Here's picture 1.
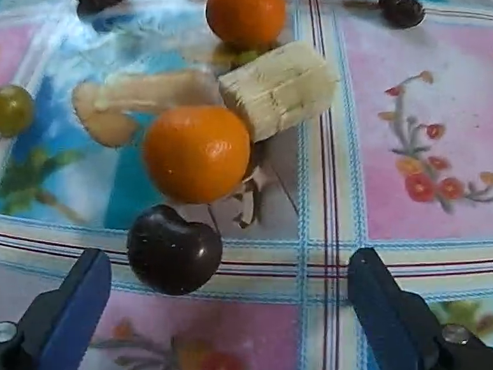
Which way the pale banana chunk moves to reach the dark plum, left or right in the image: left.
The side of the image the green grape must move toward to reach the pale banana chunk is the right.
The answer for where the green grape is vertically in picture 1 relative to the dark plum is up.
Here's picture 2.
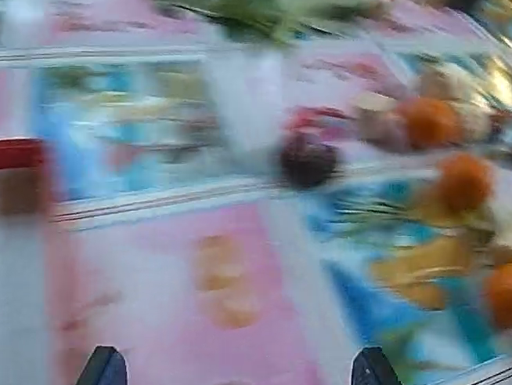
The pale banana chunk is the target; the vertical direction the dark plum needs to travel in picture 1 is up.
